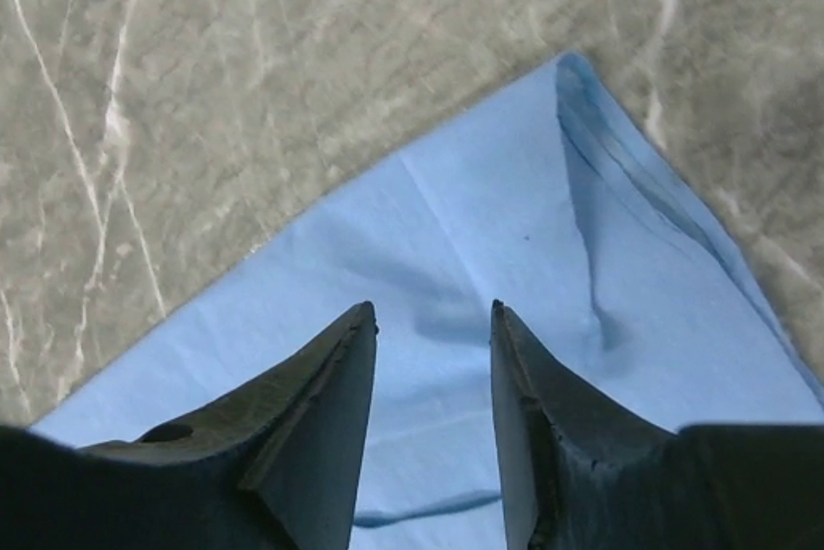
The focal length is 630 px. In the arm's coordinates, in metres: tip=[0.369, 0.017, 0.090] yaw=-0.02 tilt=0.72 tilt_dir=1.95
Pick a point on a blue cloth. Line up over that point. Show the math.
Blue cloth: pixel (537, 203)
Where the gripper would land: (512, 248)
Gap right in the picture ≈ 0.009 m
Gap up in the picture ≈ 0.017 m
Picture right, in the arm's axes = (cos(yaw), sin(yaw)) = (cos(-0.02), sin(-0.02)) = (1.000, -0.020)
Picture up, in the arm's axes = (-sin(yaw), cos(yaw)) = (0.020, 1.000)
Move = gap right · picture right + gap up · picture up = 0.009 · (1.000, -0.020) + 0.017 · (0.020, 1.000) = (0.009, 0.017) m
Target = tip + move = (0.369, 0.017) + (0.009, 0.017) = (0.378, 0.034) m
Length of the move = √(0.009² + 0.017²) = 0.019 m
Lined up to begin with (within 0.02 m)? 0.019 < 0.02, so yes
